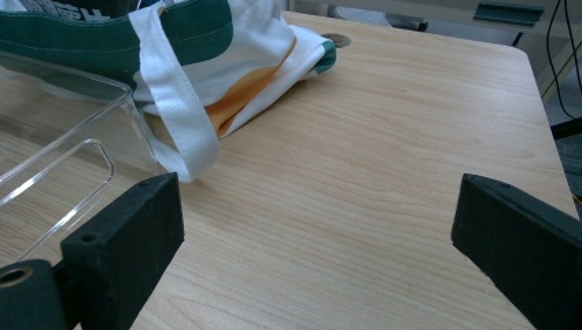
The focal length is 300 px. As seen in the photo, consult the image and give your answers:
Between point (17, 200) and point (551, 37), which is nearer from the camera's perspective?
point (17, 200)

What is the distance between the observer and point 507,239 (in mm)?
75

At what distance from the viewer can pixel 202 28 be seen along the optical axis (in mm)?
194

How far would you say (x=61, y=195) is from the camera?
0.720 ft

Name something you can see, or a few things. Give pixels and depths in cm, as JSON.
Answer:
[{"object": "bag strap", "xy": [179, 117], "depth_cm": 16.8}]

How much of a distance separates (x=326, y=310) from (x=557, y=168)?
229mm

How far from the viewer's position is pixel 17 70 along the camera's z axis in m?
0.240

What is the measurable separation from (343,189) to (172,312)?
0.454 feet

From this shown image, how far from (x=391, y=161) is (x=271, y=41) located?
0.461 feet

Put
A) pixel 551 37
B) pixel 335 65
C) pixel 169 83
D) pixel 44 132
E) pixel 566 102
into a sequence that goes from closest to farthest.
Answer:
pixel 169 83
pixel 44 132
pixel 335 65
pixel 551 37
pixel 566 102

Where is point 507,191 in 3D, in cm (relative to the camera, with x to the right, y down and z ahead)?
(5.7, 0.7, 7.8)

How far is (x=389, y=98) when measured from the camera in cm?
31.4

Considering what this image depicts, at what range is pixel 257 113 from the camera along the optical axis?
28.7 centimetres

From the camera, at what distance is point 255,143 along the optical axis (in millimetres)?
262

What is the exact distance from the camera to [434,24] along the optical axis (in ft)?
6.130

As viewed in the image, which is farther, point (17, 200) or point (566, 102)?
point (566, 102)

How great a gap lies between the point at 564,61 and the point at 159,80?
1509 millimetres

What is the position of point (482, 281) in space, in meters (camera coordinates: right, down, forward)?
(0.115, 0.070, 0.177)
